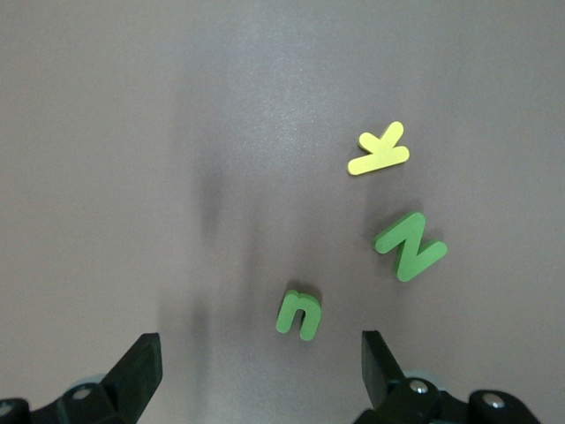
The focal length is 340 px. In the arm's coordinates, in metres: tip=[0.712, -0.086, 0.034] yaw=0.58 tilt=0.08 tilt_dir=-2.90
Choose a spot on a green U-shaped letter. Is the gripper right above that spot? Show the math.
Green U-shaped letter: pixel (295, 300)
Spot straight below the gripper: (270, 308)
Gap right in the image ~ 0.014 m
Gap up in the image ~ 0.007 m
Image right, in the arm's axes = (cos(yaw), sin(yaw)) = (cos(0.58), sin(0.58)) = (0.836, 0.548)
Image up, in the arm's axes = (-sin(yaw), cos(yaw)) = (-0.548, 0.836)
Move = gap right * image right + gap up * image up = 0.014 * (0.836, 0.548) + 0.007 * (-0.548, 0.836) = (0.008, 0.014) m
Goal = tip + move = (0.712, -0.086) + (0.008, 0.014) = (0.720, -0.072) m
Length of the move = sqrt(0.008**2 + 0.014**2) = 0.016 m
Lined up (within 0.02 m)? 0.016 < 0.02, so yes
